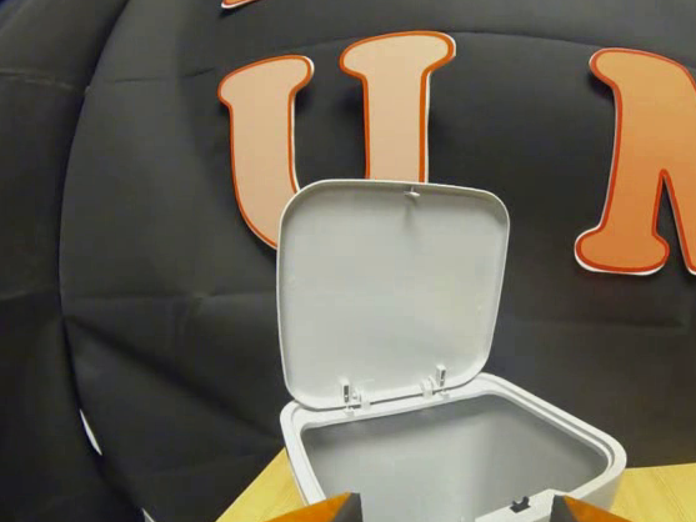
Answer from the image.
Taking the spot at pixel column 490, row 86 as the reference, the spot at pixel column 344, row 159 is farther away by 7.0 cm.
For the spot at pixel column 621, row 245 versus the spot at pixel column 315, row 239, the deeper object is the spot at pixel column 621, row 245.
Seen from the camera, the spot at pixel column 411, row 39 lies at a depth of 39.7 cm.
The depth of the spot at pixel column 617, row 170 is 36.0 cm.
The distance of the spot at pixel column 315, row 239 from the spot at pixel column 617, row 170 is about 33.6 cm.
From the spot at pixel column 411, row 39 to the spot at pixel column 582, row 100 it is 21.0 cm.
Along the camera's viewing axis, the spot at pixel column 582, row 100 is 36.1 cm out.
